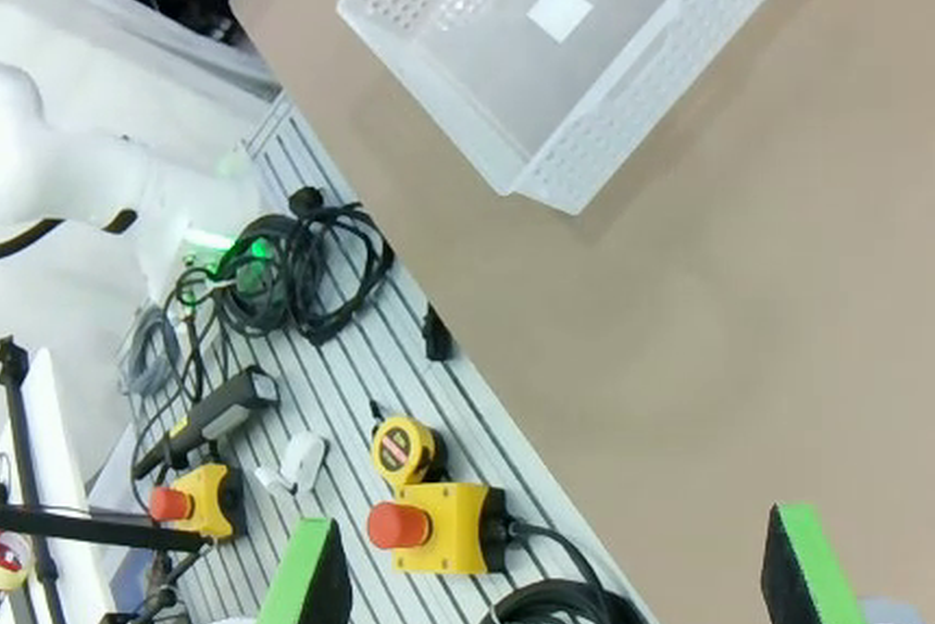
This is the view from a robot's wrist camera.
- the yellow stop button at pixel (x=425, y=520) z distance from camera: 0.605m.
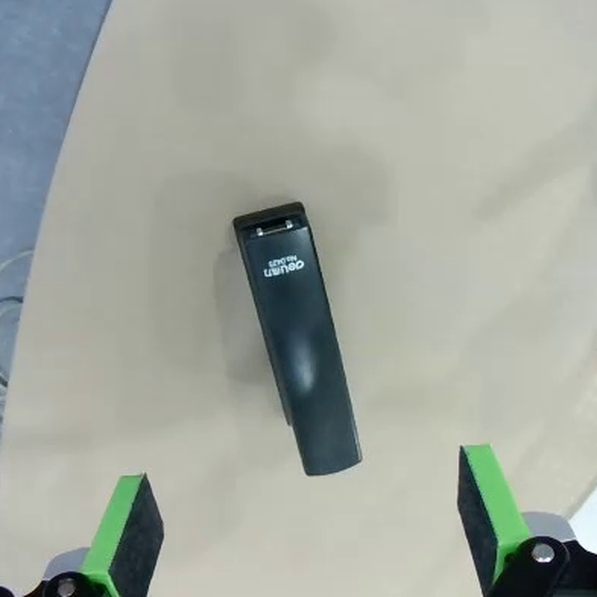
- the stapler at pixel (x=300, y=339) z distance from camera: 0.220m.
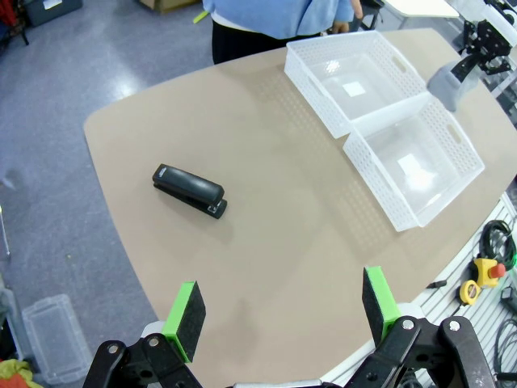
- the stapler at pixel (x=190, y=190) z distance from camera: 0.406m.
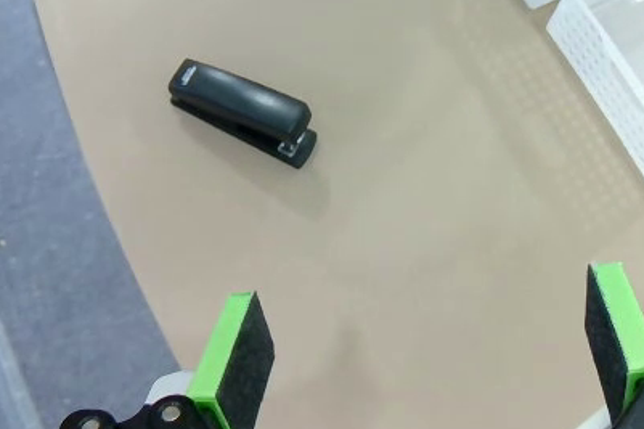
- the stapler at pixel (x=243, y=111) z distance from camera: 0.406m.
